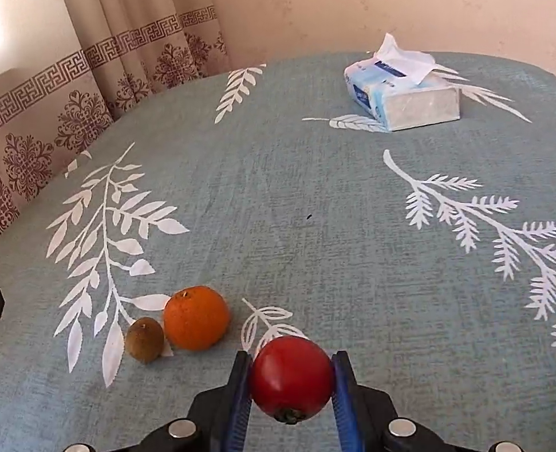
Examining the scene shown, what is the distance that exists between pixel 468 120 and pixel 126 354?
0.395m

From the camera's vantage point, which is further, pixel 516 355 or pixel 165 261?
pixel 165 261

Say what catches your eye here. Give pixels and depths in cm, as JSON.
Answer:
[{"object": "grey-green leaf-print cloth", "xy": [322, 220], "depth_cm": 26.7}, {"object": "brown kiwi", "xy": [144, 339], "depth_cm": 19.5}, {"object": "red tomato", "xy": [291, 378], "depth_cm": 10.1}, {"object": "tissue box", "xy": [402, 97], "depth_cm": 32.5}]

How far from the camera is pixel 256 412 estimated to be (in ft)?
0.534

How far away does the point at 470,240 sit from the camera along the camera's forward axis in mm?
216

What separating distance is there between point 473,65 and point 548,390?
19.15 inches

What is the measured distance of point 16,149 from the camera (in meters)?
0.490

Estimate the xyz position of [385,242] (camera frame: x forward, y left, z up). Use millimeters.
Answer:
(234, -74, -10)

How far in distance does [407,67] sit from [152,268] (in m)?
0.331

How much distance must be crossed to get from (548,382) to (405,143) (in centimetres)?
25.0

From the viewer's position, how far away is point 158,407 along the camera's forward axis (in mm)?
174

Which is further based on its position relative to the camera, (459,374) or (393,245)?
(393,245)

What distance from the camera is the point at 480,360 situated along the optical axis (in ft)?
0.502

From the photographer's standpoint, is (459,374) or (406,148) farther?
(406,148)

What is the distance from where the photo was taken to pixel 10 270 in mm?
313

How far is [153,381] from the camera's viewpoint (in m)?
0.190

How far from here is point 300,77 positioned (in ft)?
1.644

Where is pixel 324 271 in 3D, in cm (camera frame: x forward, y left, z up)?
(22.8, -3.0, -2.9)
